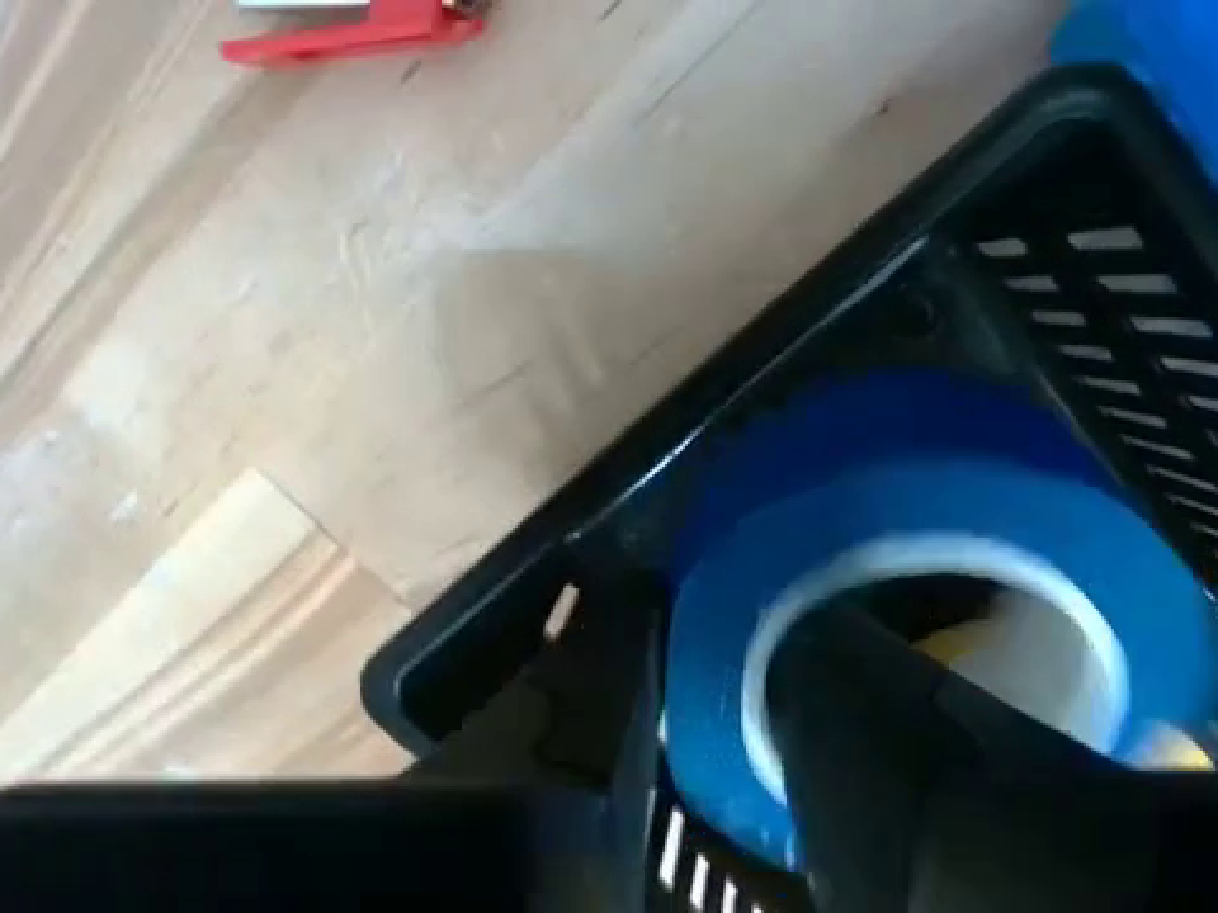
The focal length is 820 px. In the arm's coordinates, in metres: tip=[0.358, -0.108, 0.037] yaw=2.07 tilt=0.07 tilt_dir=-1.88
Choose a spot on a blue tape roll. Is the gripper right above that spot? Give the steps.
Blue tape roll: pixel (927, 559)
Where the gripper would land: (721, 594)
Offset right in the picture ≈ 0.019 m
Offset up in the picture ≈ 0.016 m
Picture right, in the arm's axes = (cos(yaw), sin(yaw)) = (cos(2.07), sin(2.07)) = (-0.479, 0.878)
Picture up, in the arm's axes = (-sin(yaw), cos(yaw)) = (-0.878, -0.479)
Move = offset right × picture right + offset up × picture up = 0.019 × (-0.479, 0.878) + 0.016 × (-0.878, -0.479) = (-0.023, 0.009) m
Target = tip + move = (0.358, -0.108) + (-0.023, 0.009) = (0.335, -0.099) m
Length of the move = √((-0.023)² + 0.009²) = 0.025 m
Lined up (within 0.02 m)? 0.025 ≥ 0.02, so no
